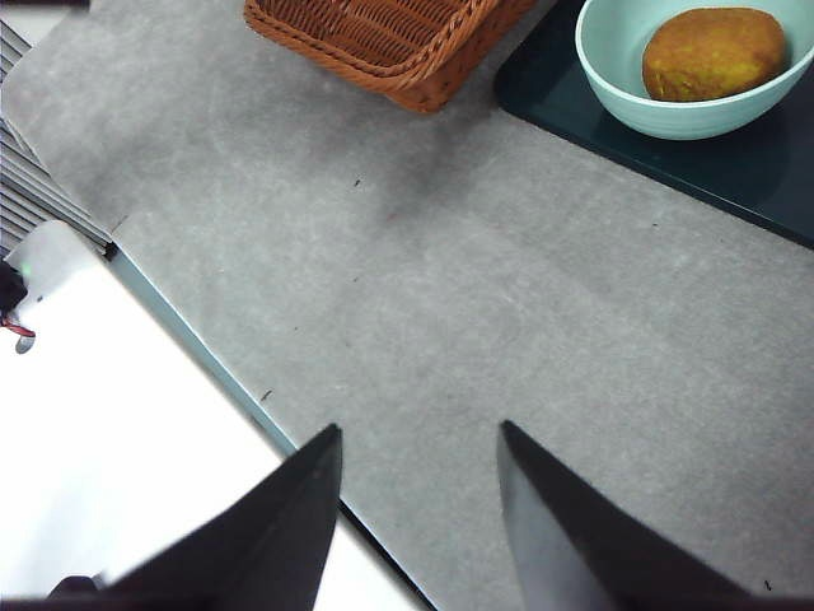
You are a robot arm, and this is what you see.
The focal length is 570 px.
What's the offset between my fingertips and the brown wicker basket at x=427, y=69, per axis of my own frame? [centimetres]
right: 0.6 cm; up: 7.8 cm; forward: 26.7 cm
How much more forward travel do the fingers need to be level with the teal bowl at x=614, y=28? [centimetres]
~26.6 cm
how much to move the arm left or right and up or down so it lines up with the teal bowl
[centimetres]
right: 11.5 cm; up: 10.0 cm
